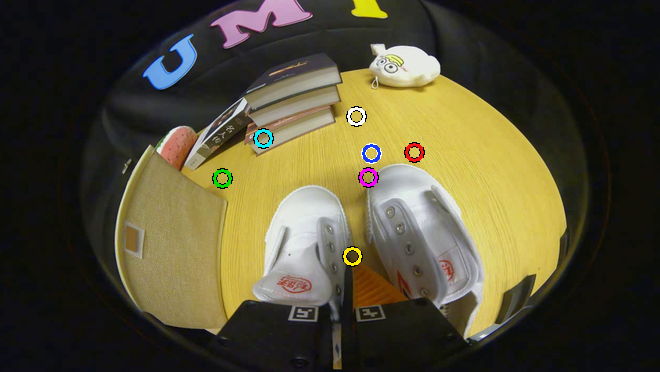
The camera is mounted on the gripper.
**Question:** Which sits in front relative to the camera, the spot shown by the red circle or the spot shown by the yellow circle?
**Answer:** The spot shown by the yellow circle.

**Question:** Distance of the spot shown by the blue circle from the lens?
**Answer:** The camera is 22.9 centimeters from the spot shown by the blue circle.

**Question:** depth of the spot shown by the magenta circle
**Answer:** It's about 20.9 centimeters away.

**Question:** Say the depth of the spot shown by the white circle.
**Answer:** It's 28.6 centimeters away.

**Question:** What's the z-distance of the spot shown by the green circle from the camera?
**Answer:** The depth is 30.7 centimeters.

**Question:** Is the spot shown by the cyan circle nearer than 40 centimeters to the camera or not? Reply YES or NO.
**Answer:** YES

